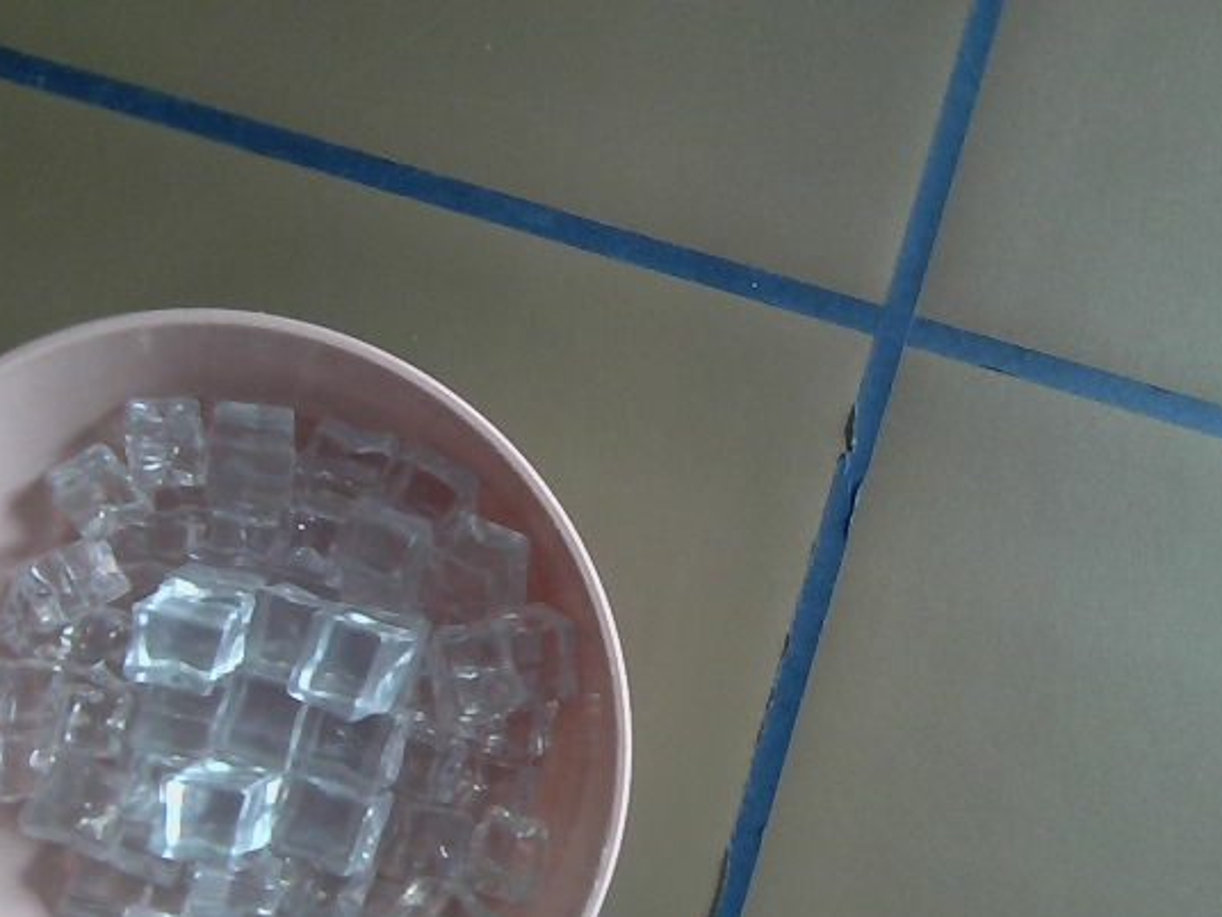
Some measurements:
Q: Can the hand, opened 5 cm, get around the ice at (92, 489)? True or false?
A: True
